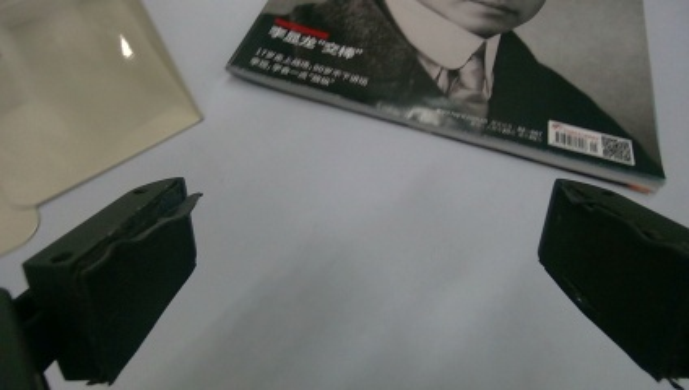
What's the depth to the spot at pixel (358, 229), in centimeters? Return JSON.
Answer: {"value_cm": 14.8}
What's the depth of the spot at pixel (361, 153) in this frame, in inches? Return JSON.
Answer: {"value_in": 6.4}
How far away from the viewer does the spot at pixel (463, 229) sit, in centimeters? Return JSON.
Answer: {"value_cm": 14.9}
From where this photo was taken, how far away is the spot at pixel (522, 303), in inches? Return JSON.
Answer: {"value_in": 5.4}
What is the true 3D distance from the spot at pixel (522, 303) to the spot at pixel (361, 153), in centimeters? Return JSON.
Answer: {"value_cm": 9.1}
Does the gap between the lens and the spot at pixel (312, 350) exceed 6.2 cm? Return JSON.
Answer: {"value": true}
